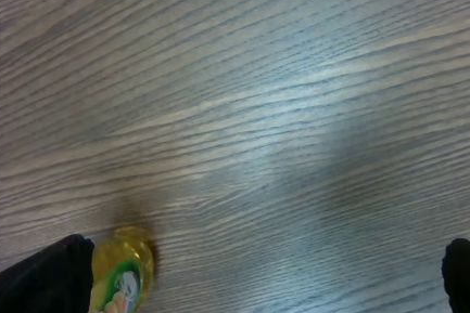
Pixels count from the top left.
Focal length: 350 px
how far is the bottle at [123, 257] off the gripper centerline, left or right? I need it in millimeters.
left by 108 mm

Along the direction of approach, how far does the bottle at [123, 257] lie ahead of the tips? I need it in millimeters.
approximately 113 mm

In camera terms, does the TCP go up or down to point at the bottle at [123, 257]?
down

